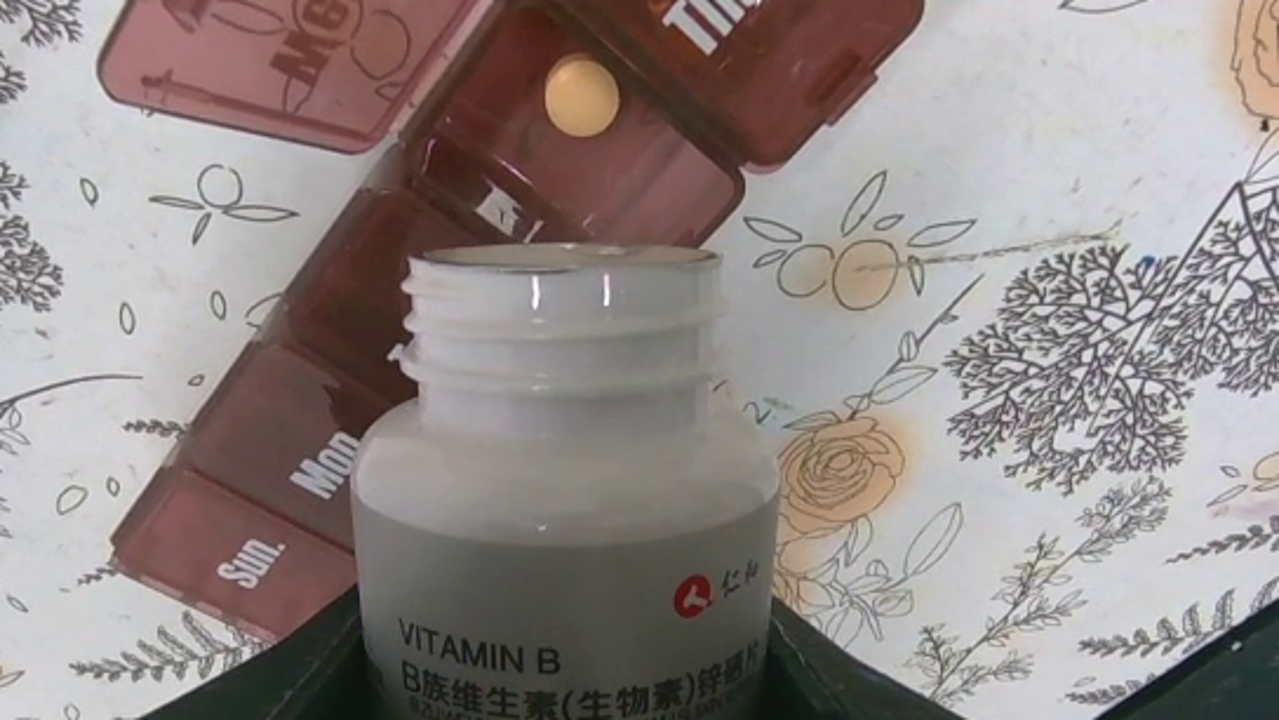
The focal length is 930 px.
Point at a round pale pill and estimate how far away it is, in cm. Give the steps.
Pixel: (581, 97)
Endpoints: (551, 68), (610, 127)
Span in pixels = √((610 − 551)² + (127 − 68)²) = 83 px
Physical span ≈ 1.1 cm
Depth = focal length × physical span ÷ span in pixels = 930 × 1.1 ÷ 83 = 12.3 cm
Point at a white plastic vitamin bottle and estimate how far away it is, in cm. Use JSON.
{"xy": [565, 509], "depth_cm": 8.7}
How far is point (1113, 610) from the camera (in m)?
0.207
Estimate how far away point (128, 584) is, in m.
0.187
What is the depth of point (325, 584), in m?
0.158
